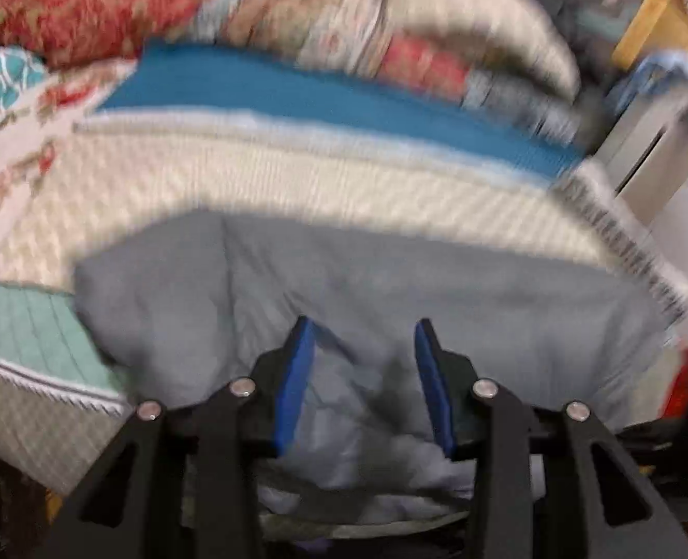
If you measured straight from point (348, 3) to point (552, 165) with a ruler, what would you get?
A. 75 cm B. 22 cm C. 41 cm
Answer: A
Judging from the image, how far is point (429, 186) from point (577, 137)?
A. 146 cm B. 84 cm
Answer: B
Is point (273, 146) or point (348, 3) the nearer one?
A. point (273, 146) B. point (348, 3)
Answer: A
